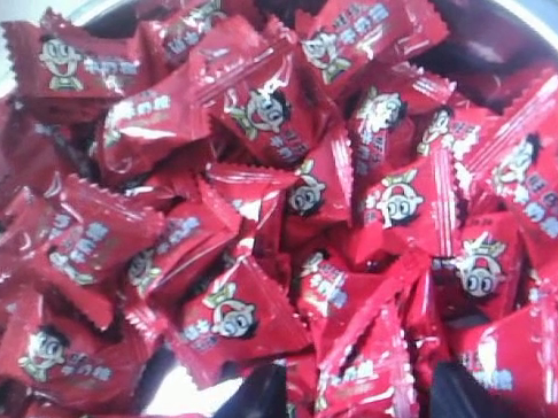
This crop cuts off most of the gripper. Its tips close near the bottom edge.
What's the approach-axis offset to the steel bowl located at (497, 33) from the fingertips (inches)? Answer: I'd say 2.1 in.
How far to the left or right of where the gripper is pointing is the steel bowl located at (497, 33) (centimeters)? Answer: About 3.6 cm right, I think.
